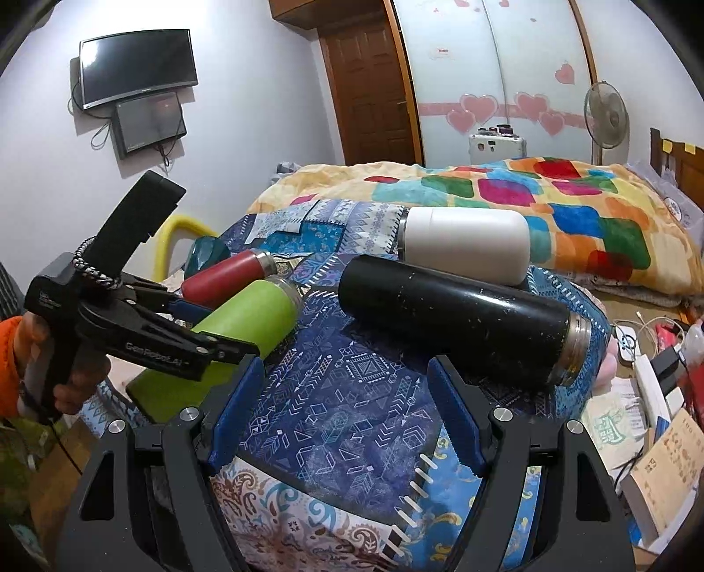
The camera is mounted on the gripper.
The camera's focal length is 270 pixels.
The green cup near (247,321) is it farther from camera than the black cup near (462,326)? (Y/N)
Y
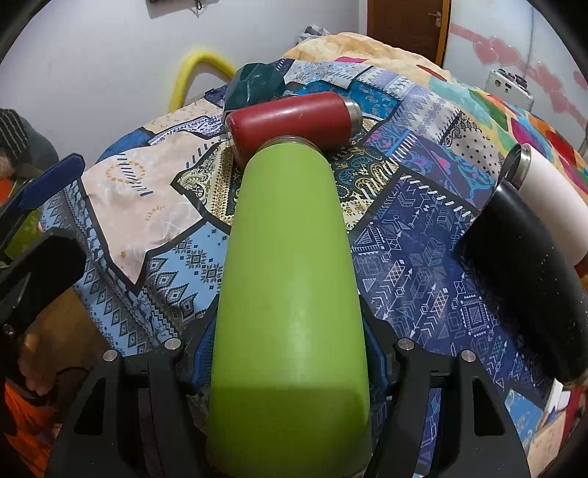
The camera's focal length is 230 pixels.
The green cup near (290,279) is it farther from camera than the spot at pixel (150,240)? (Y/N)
N
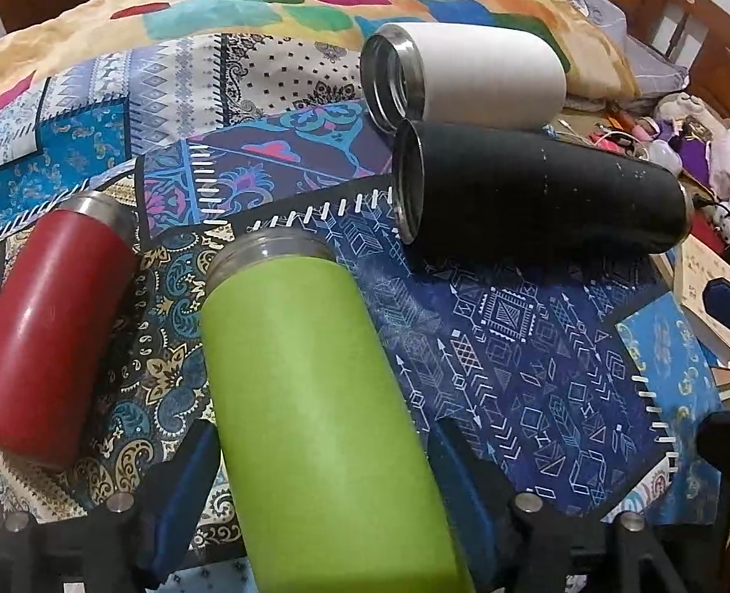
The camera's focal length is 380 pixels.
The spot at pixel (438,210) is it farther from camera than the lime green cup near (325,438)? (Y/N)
Y
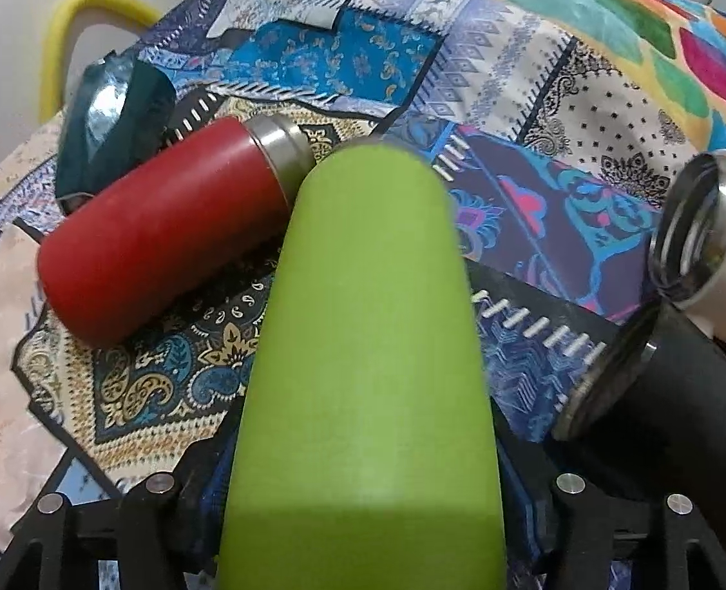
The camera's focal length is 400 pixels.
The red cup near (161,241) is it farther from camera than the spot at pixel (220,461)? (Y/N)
Y
